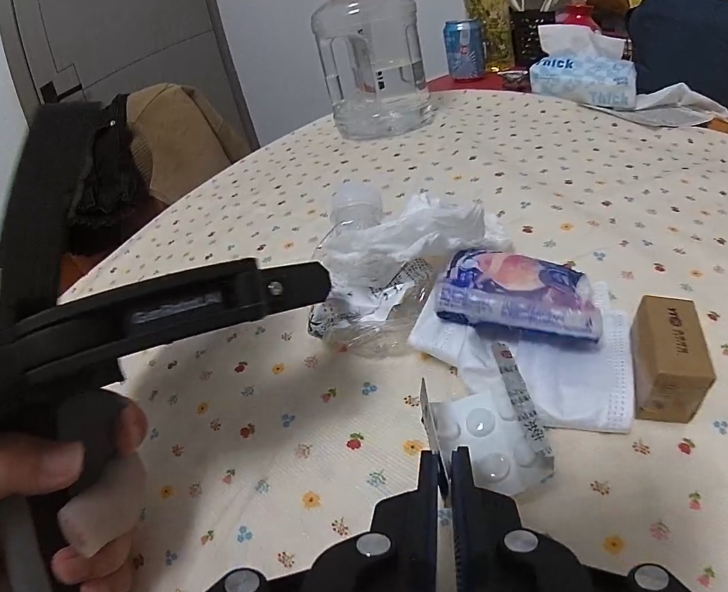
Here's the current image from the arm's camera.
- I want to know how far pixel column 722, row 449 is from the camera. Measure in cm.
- 12 centimetres
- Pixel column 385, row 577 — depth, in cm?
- 7 centimetres
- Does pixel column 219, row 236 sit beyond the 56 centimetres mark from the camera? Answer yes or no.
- no
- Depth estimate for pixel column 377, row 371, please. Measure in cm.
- 20 centimetres
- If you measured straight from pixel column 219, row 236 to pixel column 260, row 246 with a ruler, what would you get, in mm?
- 65 millimetres
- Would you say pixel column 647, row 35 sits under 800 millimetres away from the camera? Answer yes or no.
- yes
